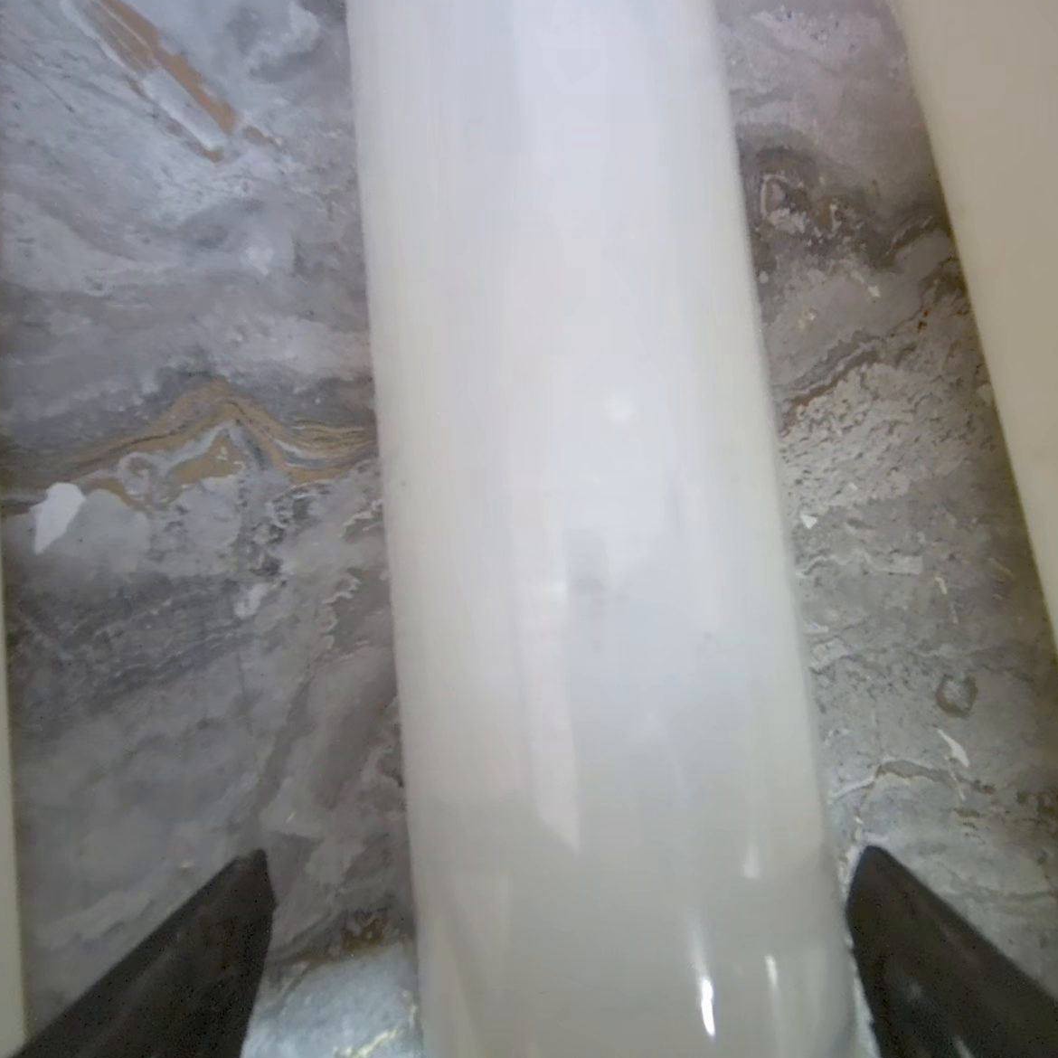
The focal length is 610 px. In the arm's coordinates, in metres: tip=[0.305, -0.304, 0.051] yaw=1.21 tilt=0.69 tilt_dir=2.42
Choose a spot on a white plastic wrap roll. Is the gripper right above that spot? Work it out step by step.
White plastic wrap roll: at (532, 149)
Spot straight below the gripper: (509, 815)
Offset right in the picture ≈ -0.007 m (as if seen from straight overhead; perspective puts the point's pixel right of the landing spot)
Offset up in the picture ≈ 0.107 m
Picture right, in the arm's axes = (cos(yaw), sin(yaw)) = (cos(1.21), sin(1.21)) = (0.353, 0.936)
Picture up, in the arm's axes = (-sin(yaw), cos(yaw)) = (-0.936, 0.353)
Move = offset right × picture right + offset up × picture up = -0.007 × (0.353, 0.936) + 0.107 × (-0.936, 0.353) = (-0.103, 0.031) m
Target = tip + move = (0.305, -0.304) + (-0.103, 0.031) = (0.202, -0.273) m
Distance to move = √((-0.103)² + 0.031²) = 0.108 m
Lined up (within 0.02 m)? 0.108 ≥ 0.02, so no
